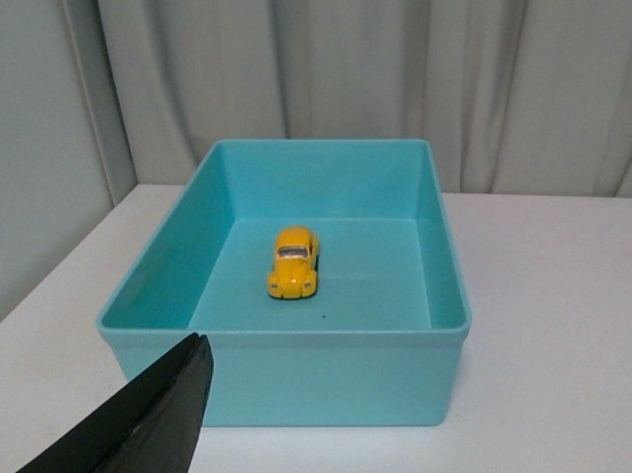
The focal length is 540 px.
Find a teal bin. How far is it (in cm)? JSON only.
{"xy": [393, 237], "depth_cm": 61.1}
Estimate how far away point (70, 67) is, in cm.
56.5
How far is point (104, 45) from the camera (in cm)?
61.0
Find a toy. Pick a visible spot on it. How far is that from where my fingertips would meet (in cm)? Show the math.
Where the fingertips would meet: pixel (417, 338), depth: about 10.2 cm
Toy: pixel (292, 278), depth: about 49.8 cm
Ahead = object depth - fingertip depth = 49.8 - 10.2 = 39.6 cm
Right of the fingertips: about -8.1 cm
Down from the fingertips: about 2.8 cm
Total distance = sqrt(ahead^2 + right^2 + down^2) = sqrt(39.6^2 + (-8.1)^2 + 2.8^2) = 40.5 cm
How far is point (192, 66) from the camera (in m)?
0.61
